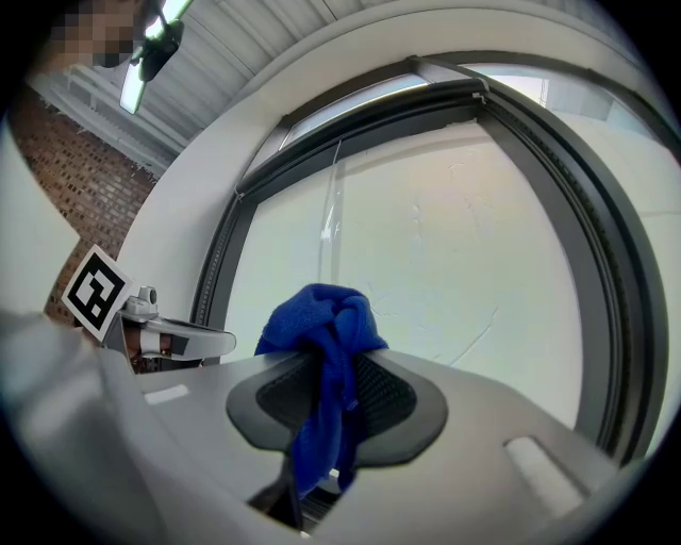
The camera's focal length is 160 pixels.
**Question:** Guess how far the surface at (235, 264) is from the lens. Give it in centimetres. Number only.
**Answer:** 50.2

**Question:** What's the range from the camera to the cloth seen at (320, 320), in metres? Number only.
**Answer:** 0.090

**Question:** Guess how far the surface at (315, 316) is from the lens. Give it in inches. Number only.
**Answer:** 3.6

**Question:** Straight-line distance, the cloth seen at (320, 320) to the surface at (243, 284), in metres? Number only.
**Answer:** 0.463

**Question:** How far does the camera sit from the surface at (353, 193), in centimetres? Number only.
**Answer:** 35.2

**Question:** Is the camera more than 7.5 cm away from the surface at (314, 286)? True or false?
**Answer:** True

